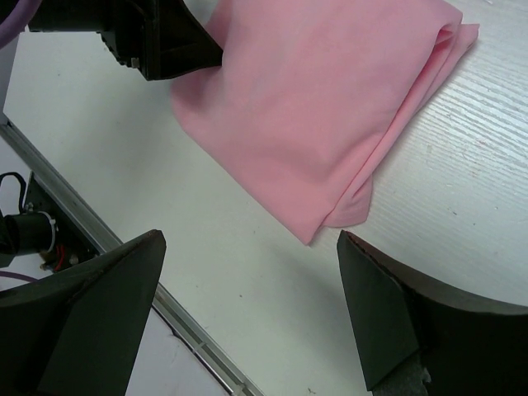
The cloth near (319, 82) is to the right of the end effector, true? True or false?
true
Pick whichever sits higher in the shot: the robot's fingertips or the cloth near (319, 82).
the cloth near (319, 82)
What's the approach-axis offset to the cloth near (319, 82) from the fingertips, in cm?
about 16.5 cm
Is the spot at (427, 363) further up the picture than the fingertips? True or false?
false
